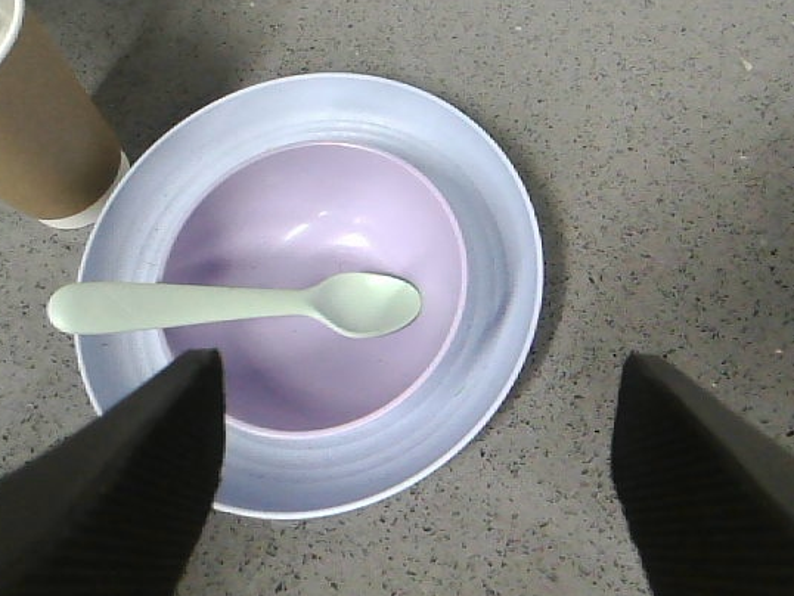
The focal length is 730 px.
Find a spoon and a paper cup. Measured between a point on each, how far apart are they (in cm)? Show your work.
Spoon: pixel (359, 304), depth ≈ 34.1 cm
Paper cup: pixel (34, 143), depth ≈ 33.0 cm
Gap in the image plane ≈ 16.1 cm
Depth gap = 34.1 − 33.0 = 1.1 cm
Total distance = √(gap in the image plane² + depth gap²) = √(16.1² + 1.1²) = 16.1 cm
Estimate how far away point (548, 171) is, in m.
0.387
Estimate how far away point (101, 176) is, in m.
0.381
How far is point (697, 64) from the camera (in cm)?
41.1
